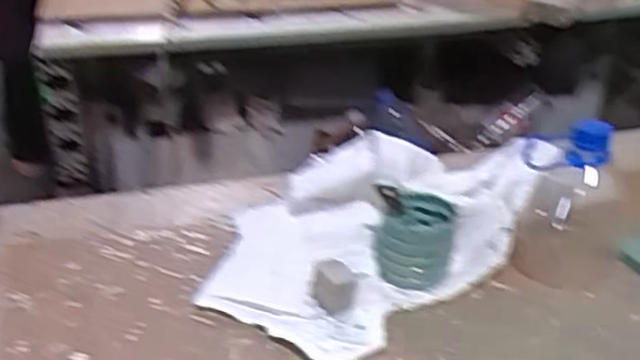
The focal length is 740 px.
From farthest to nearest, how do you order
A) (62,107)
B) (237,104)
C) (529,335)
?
(237,104), (62,107), (529,335)

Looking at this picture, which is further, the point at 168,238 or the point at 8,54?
the point at 8,54

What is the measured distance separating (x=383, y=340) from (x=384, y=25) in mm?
890

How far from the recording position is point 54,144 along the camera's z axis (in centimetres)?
140.8

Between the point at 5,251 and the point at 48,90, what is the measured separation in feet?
2.390

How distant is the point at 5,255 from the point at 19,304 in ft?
0.242

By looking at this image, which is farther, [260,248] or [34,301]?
[260,248]

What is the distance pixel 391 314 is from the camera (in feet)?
2.036

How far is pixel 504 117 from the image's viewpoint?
177.2 centimetres

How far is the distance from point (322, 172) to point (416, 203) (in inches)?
4.38

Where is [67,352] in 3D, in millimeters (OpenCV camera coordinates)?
(-202, 138, 581)

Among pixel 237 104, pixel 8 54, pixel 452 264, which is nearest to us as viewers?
pixel 452 264

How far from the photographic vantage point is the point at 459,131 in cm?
180.2

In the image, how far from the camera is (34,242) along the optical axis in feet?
2.342

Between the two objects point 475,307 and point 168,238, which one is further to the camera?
point 168,238

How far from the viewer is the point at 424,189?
0.694 m

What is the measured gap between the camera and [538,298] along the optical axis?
64.6 cm

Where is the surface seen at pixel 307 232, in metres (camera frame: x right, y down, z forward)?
(-0.013, 0.051, 0.712)

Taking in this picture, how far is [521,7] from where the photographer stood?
1.480 meters

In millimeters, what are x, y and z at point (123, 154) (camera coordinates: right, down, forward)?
(-476, -62, 1800)

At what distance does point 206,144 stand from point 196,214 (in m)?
1.088

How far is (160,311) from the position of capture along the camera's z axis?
627 mm

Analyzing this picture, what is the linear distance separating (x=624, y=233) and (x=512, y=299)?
132 mm
